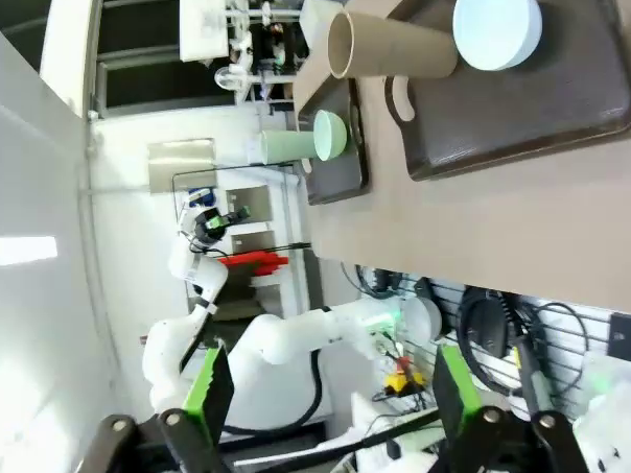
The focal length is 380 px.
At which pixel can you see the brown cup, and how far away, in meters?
(390,46), 0.411 meters

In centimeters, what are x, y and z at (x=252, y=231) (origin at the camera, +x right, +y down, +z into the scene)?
(-76.6, -6.5, 455.5)

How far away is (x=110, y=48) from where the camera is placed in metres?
4.06

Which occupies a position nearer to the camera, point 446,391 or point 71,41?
point 446,391

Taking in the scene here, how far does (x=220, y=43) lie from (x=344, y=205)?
107.46 inches

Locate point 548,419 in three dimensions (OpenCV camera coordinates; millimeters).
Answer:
(63, 49, 80)

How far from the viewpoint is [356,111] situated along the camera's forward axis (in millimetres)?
761

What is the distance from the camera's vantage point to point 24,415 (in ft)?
6.09

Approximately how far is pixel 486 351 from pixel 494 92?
20.13 inches

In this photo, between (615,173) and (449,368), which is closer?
(449,368)

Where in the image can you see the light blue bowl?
(496, 27)

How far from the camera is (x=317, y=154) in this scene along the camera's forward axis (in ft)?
2.97

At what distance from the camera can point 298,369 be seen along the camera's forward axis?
15.249ft

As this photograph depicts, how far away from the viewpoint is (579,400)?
0.45 metres

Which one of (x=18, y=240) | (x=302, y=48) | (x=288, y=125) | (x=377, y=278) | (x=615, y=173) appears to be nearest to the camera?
(x=615, y=173)

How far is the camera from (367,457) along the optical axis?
1.13m

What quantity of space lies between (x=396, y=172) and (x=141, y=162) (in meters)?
4.17

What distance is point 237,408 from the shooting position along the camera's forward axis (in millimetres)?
4418

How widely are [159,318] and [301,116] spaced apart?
12.400 ft
